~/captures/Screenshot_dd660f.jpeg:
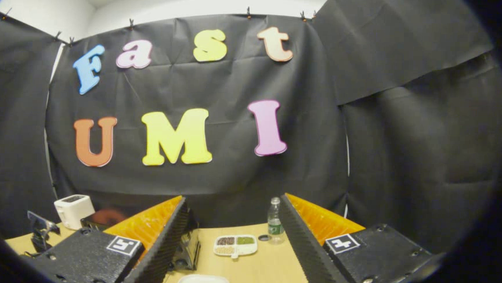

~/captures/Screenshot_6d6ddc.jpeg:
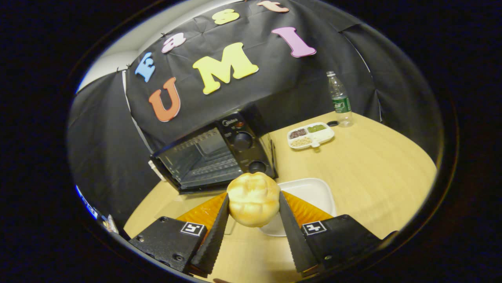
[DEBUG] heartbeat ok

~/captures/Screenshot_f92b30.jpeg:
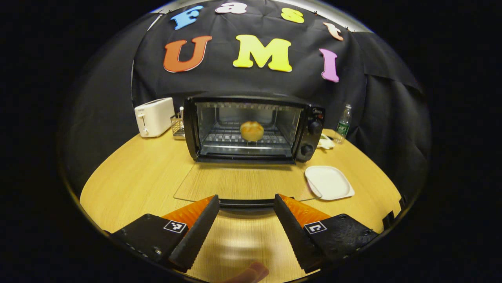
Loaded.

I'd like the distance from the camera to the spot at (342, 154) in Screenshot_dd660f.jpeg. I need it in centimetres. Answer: 94.0
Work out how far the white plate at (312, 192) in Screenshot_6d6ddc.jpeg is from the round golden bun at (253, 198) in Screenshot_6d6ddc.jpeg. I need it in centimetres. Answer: 16.3
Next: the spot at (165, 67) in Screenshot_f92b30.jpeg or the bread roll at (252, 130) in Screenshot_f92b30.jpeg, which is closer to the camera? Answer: bread roll at (252, 130) in Screenshot_f92b30.jpeg
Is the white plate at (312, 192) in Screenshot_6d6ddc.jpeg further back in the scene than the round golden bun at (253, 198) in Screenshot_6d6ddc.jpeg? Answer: yes
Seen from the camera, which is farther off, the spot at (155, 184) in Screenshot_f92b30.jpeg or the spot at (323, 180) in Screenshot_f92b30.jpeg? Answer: spot at (323, 180) in Screenshot_f92b30.jpeg
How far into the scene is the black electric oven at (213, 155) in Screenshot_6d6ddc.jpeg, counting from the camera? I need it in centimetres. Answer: 51.7
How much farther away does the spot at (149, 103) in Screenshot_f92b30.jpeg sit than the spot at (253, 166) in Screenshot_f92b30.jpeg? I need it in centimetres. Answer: 8.1
